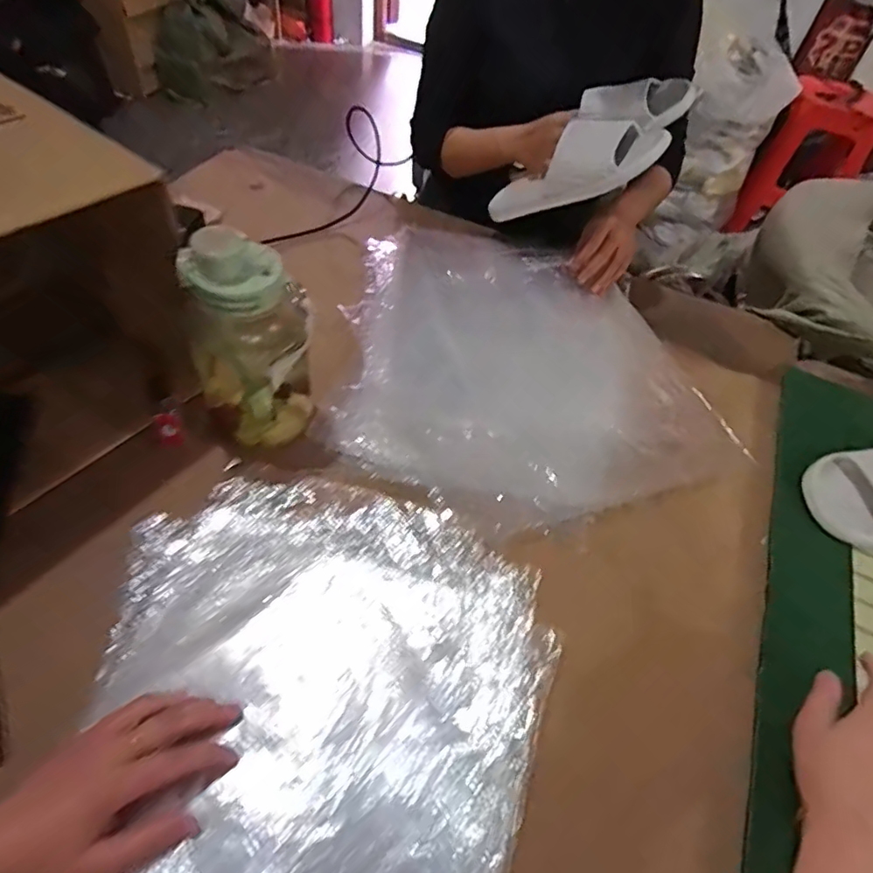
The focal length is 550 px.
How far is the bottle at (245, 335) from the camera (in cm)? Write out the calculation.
Edges: (226, 225), (268, 447)
Physical size across the view ≈ 21.1 cm
Size in the image = √((268 − 226)² + (447 − 225)²) = 226 px
Distance from the camera = focal length × physical size / size in the image = 550 × 21.1 / 226 = 51.3 cm
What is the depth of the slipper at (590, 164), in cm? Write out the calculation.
Edges: (490, 202), (668, 148)
Physical size across the view ≈ 25.8 cm
Size in the image = √((668 − 490)² + (202 − 148)²) = 186 px
Distance from the camera = focal length × physical size / size in the image = 550 × 25.8 / 186 = 76.3 cm
